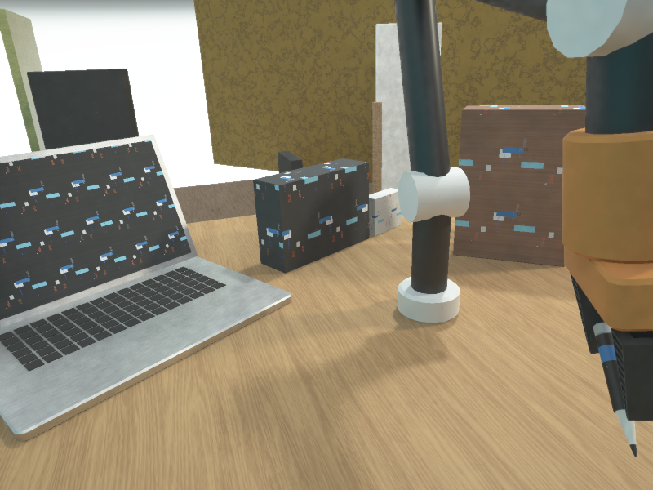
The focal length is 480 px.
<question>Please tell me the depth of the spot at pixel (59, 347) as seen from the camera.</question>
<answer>55.2 centimeters or so.</answer>
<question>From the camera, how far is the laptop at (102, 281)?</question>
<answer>The laptop at (102, 281) sits about 69.4 centimeters away.</answer>
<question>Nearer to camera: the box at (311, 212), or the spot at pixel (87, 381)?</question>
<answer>It's the spot at pixel (87, 381).</answer>
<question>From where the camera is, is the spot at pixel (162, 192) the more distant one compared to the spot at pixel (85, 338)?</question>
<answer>Yes</answer>
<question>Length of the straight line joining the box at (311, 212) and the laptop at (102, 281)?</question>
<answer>32.7 centimeters or so.</answer>
